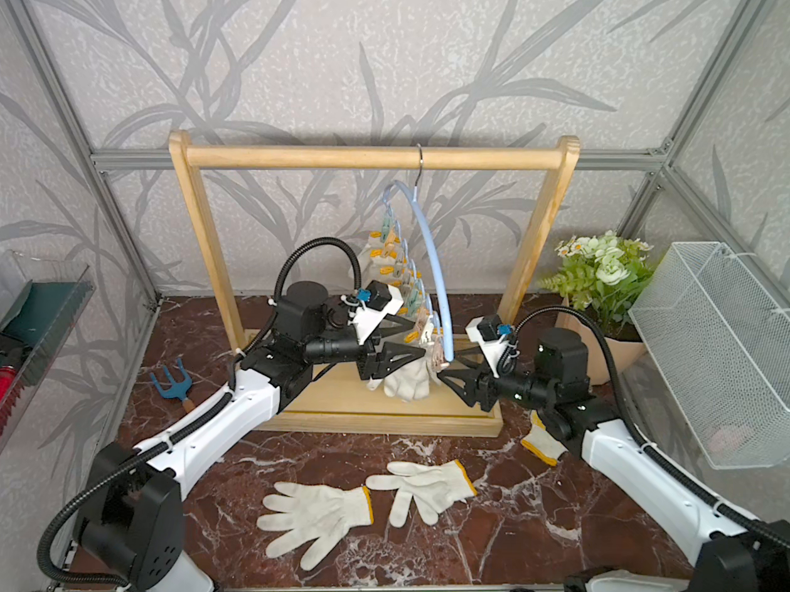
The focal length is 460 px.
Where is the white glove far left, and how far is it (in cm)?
(322, 517), 85.5 cm
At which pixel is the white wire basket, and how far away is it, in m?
(743, 378), 0.648 m
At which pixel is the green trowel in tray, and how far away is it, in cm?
(41, 313), 77.1 cm
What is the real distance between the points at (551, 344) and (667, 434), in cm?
57.5
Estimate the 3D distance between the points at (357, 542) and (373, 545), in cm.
3.0
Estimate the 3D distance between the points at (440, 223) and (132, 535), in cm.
92.4
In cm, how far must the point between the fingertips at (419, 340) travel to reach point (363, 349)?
10.6
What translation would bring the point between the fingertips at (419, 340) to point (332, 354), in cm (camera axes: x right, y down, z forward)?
-13.4, 1.9, -5.3
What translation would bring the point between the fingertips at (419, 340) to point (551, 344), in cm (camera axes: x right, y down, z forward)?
17.1, 0.5, -8.5
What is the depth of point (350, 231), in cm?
113.3
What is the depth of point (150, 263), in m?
1.19
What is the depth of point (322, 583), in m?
0.79
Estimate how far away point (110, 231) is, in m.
1.07
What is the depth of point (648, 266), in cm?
86.1
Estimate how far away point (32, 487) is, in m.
0.82
